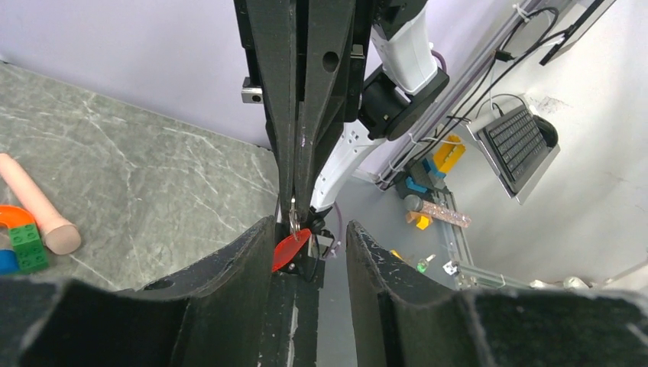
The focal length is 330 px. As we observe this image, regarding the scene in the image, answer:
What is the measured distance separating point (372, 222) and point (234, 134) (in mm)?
449

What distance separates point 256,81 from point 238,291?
0.530ft

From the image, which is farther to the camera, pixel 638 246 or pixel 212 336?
pixel 638 246

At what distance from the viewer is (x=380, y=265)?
0.297 ft

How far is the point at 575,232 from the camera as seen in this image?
1493mm

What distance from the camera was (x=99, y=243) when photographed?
584mm

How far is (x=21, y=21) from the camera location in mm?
713

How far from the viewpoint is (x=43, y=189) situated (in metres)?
0.603

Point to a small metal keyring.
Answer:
[295, 223]

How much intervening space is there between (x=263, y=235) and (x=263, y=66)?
0.087 m

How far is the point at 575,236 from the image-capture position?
151.6cm

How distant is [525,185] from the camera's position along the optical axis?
0.678 m

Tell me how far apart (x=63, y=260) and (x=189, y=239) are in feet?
0.658

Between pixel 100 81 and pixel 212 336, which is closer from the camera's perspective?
pixel 212 336

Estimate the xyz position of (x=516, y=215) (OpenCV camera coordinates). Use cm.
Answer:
(84.1, 12.9, 142.6)

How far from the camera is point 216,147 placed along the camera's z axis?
83.9 centimetres

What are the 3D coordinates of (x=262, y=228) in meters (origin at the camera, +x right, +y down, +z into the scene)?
(-0.023, 0.016, 0.125)

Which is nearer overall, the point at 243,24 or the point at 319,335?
the point at 243,24
